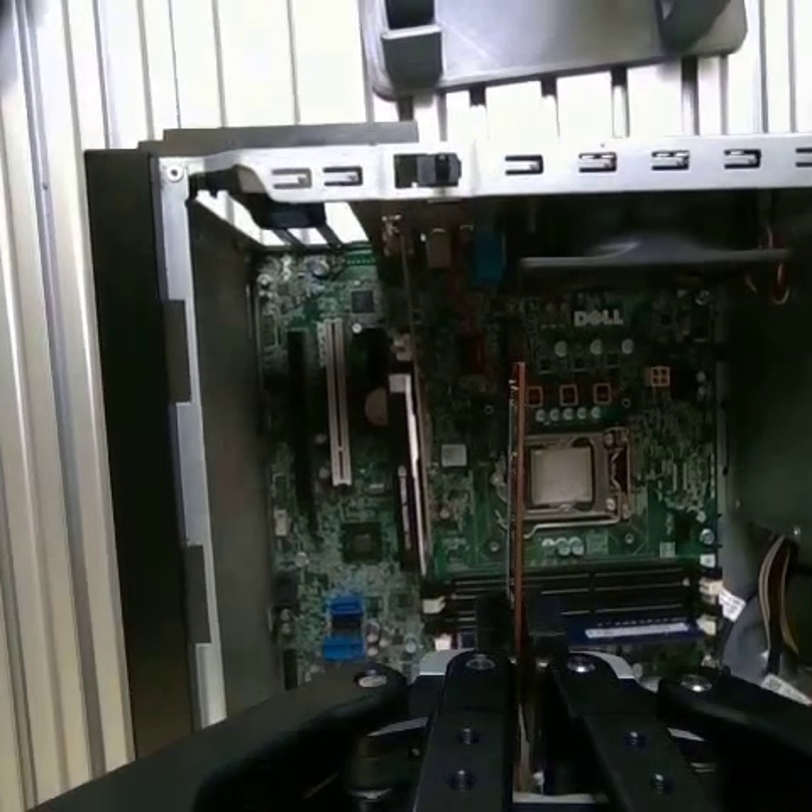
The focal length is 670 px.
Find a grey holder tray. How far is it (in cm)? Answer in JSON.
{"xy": [420, 43], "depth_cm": 32.5}
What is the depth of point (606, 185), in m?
0.199
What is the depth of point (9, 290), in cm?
35.9
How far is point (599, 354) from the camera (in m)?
0.357
